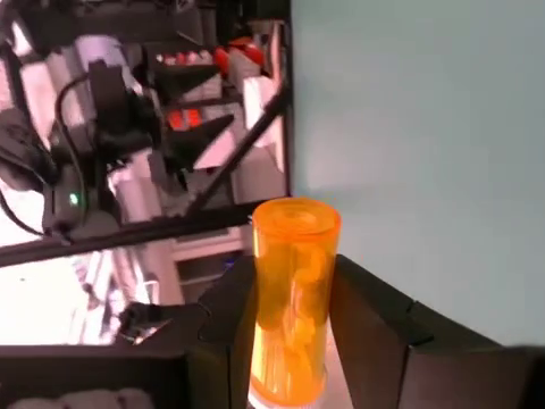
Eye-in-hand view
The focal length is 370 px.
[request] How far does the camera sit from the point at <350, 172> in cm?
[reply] 47.1 centimetres
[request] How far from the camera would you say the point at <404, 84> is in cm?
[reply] 32.9 centimetres
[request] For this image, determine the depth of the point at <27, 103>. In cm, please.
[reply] 43.7 centimetres
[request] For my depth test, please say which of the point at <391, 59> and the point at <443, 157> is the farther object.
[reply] The point at <391, 59>
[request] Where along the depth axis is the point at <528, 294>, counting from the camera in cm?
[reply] 24.2 centimetres
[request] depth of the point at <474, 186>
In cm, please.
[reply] 27.2 centimetres
